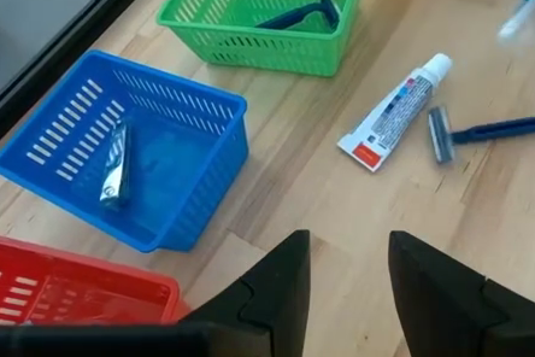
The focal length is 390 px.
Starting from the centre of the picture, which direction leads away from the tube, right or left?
left
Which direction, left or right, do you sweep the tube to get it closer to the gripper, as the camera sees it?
left
